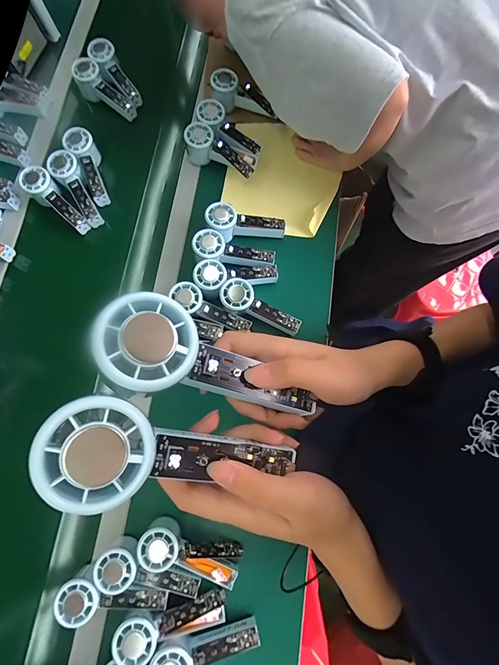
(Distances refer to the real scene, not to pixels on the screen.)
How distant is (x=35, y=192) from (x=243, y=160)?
405mm

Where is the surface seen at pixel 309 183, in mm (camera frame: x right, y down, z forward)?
(134, -332, 734)

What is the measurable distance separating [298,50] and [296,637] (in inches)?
35.10

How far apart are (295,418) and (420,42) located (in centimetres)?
51.4

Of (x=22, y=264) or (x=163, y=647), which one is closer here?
(x=163, y=647)

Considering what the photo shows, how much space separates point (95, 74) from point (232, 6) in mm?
381

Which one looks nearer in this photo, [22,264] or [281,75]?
[281,75]

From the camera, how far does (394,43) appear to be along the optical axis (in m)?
0.43

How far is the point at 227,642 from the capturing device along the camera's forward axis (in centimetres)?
46.2

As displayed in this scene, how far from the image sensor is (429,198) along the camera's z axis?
56.0 centimetres

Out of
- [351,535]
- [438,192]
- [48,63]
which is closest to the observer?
[351,535]

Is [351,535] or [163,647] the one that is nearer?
[351,535]

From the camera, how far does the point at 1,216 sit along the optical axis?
0.67 m

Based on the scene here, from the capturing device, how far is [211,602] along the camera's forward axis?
1.571ft

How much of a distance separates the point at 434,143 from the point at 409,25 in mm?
155

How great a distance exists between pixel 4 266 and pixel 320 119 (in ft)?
2.07

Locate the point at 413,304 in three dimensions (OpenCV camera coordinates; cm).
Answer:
(46.7, -8.0, 93.8)

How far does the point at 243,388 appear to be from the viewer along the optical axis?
21.5 cm

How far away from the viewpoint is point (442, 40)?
0.43 m

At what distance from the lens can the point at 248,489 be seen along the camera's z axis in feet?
0.64

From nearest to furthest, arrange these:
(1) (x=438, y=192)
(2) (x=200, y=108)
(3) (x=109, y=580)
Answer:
(3) (x=109, y=580) < (1) (x=438, y=192) < (2) (x=200, y=108)

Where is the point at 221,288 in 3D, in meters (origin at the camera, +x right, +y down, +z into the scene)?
(-0.048, -0.075, 0.567)

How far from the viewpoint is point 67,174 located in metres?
0.64
